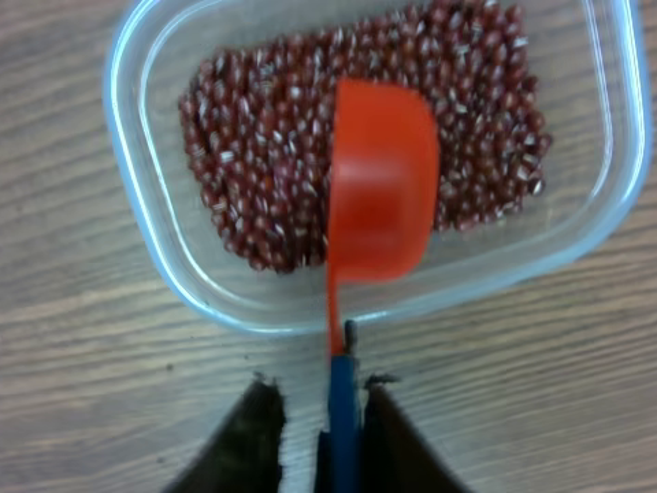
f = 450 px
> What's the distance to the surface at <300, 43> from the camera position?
roughly 172 millimeters
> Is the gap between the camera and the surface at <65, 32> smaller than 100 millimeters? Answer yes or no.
no
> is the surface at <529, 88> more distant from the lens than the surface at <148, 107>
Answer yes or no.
no
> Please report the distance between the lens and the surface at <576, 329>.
roughly 222 millimeters
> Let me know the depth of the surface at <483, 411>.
roughly 228 millimeters
